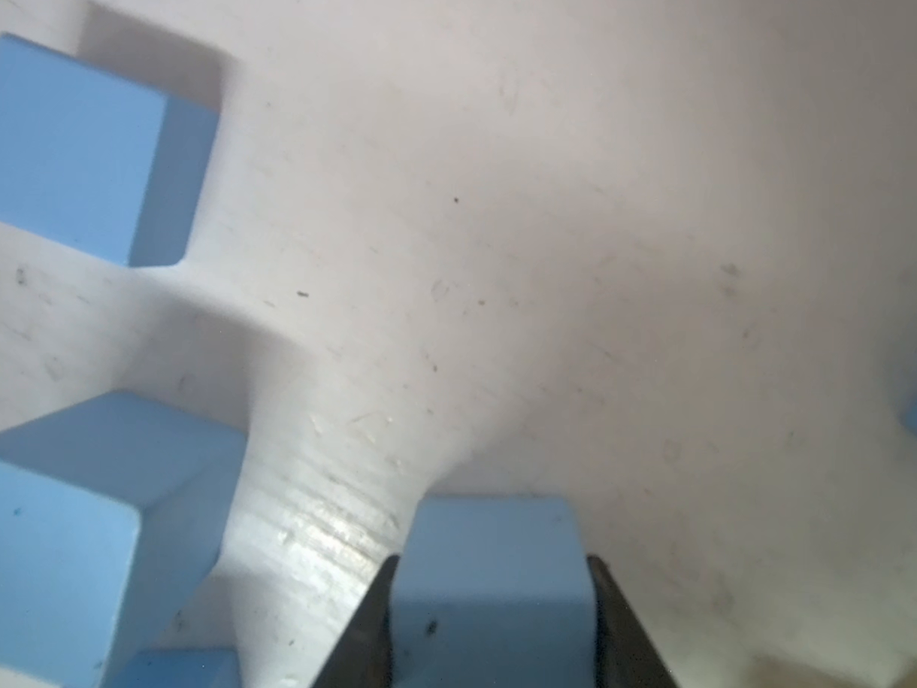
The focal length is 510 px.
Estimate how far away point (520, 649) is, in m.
0.075
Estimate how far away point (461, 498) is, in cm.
10.3
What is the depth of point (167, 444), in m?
0.090
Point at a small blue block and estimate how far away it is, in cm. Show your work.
Position in the image: (88, 150)
Opposite edges: (55, 240), (116, 75)
Apparent span = sqrt((116 - 55)^2 + (240 - 75)^2) = 176 px
Physical span ≈ 2.8 cm
Depth = focal length * physical span / apparent span = 510 * 2.8 / 176 = 8.1 cm
